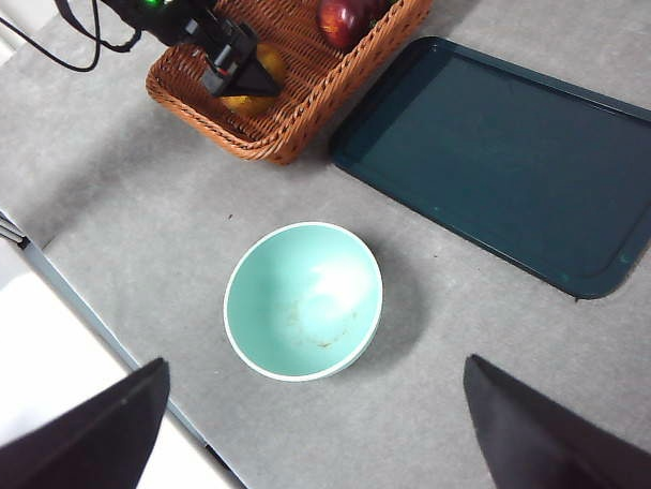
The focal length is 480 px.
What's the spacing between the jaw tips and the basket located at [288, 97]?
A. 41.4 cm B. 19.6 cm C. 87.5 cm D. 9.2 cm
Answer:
A.
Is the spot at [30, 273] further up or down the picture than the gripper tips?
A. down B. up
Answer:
B.
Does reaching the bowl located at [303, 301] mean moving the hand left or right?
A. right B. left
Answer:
B.
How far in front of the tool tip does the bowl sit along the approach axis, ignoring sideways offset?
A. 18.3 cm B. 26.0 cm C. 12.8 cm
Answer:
B.
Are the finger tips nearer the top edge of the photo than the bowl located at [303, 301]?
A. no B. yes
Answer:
A.
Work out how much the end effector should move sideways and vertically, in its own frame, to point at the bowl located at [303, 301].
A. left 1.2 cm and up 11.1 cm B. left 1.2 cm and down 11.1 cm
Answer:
B.
